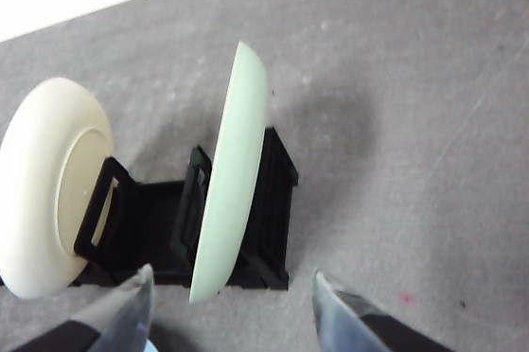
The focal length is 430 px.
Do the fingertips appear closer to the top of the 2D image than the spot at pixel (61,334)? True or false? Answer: True
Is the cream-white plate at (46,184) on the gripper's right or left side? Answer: Left
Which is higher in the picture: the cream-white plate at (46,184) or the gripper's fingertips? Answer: The cream-white plate at (46,184)
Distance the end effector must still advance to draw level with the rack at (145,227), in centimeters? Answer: Roughly 29.8 centimeters
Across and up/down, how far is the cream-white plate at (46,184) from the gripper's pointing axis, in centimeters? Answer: Left: 13.7 centimeters, then down: 3.3 centimeters
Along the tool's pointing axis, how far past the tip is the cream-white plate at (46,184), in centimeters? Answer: Roughly 18.4 centimeters
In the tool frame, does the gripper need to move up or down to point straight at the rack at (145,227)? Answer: Down
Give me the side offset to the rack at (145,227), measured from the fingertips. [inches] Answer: Left: 3.7 inches
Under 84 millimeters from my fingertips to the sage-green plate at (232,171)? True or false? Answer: False
